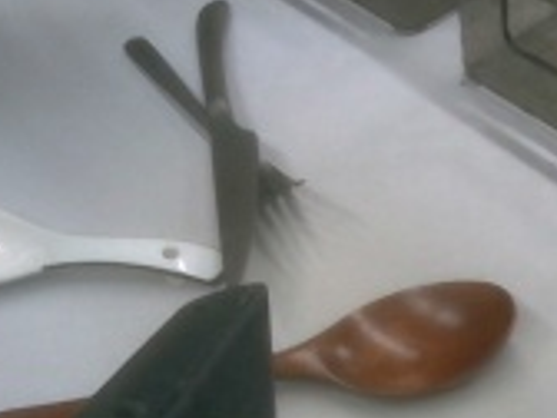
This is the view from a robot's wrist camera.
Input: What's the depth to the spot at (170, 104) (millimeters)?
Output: 377
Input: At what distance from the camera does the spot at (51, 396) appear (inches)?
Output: 10.6
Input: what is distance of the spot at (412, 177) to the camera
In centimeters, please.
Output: 30.3
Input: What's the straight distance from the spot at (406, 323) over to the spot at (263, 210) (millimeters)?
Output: 99
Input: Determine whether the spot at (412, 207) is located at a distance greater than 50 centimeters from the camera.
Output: no
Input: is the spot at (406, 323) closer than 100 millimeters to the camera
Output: no
